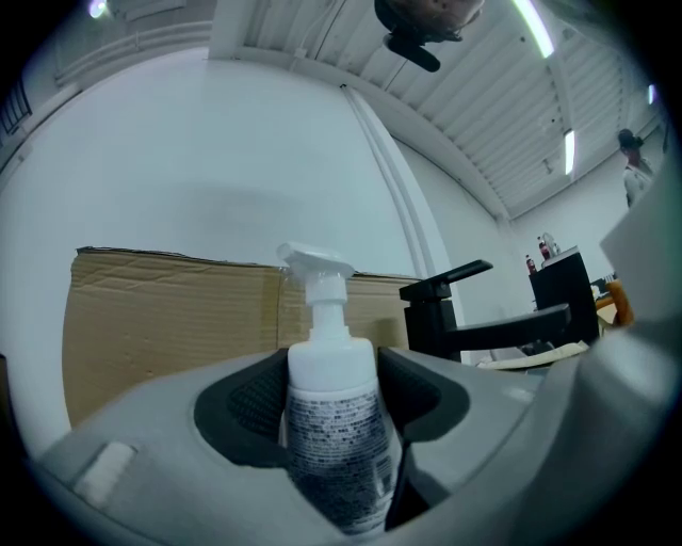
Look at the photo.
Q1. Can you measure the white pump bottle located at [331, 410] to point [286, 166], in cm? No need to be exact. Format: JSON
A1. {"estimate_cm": 37}

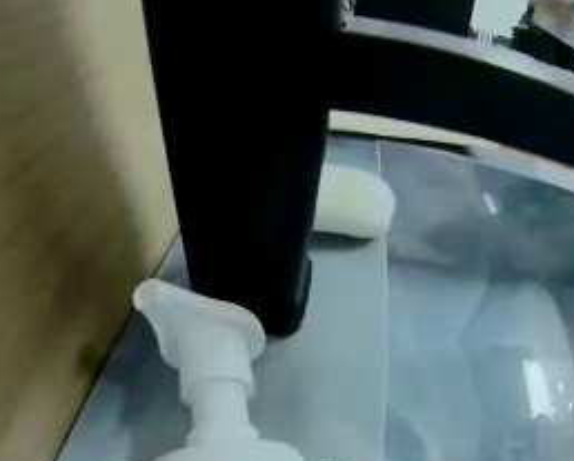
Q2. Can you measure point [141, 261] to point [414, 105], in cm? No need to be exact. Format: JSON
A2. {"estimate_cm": 13}

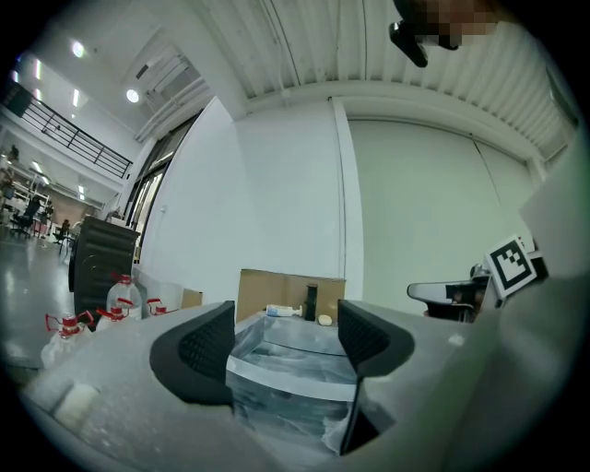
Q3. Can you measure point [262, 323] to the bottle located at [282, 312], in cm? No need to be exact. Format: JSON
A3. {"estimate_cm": 10}

